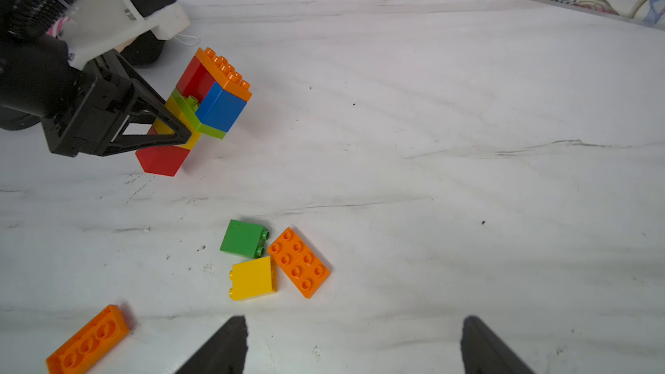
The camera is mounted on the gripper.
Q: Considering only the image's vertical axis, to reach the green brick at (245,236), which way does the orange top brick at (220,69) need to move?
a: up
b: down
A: b
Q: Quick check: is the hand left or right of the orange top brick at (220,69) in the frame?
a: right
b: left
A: a
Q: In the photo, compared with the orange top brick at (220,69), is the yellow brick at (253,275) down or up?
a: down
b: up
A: a
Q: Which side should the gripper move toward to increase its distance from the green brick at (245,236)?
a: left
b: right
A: b
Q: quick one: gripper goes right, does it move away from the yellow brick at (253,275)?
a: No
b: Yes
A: b
